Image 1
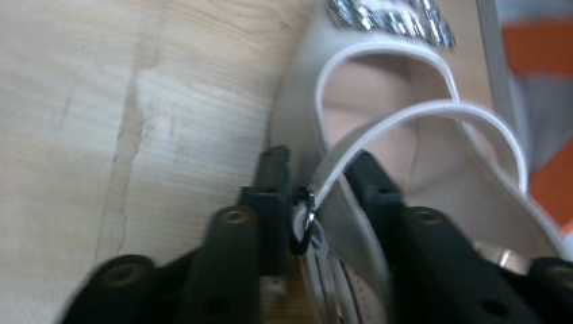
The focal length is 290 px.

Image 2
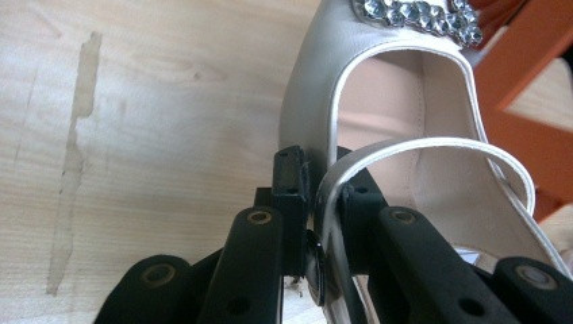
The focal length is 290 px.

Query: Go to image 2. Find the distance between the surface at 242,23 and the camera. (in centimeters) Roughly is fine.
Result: 23 cm.
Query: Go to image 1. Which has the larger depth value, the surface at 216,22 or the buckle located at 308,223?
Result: The surface at 216,22 is farther.
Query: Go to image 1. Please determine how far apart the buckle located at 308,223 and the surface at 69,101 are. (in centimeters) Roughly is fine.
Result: About 11 cm apart.
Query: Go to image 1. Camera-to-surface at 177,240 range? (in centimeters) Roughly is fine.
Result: About 12 cm from the camera.
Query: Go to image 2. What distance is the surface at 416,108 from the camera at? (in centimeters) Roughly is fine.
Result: Estimated at 16 cm.
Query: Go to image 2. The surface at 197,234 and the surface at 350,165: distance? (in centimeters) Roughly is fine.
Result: They're about 13 cm apart.
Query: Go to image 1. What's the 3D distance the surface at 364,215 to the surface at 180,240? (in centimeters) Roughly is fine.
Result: Roughly 8 cm in a straight line.
